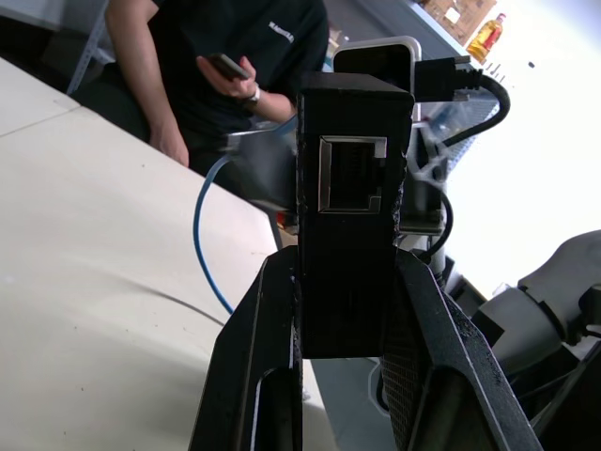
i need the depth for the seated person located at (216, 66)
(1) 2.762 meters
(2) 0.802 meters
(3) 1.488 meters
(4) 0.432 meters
2
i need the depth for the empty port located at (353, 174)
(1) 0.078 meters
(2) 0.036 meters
1
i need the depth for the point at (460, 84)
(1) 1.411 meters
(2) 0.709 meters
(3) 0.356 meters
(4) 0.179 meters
4
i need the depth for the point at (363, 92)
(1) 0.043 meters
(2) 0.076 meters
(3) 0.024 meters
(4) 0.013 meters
2
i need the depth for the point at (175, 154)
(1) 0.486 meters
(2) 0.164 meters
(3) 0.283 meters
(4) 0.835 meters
4
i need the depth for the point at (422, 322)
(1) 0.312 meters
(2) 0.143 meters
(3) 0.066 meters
3
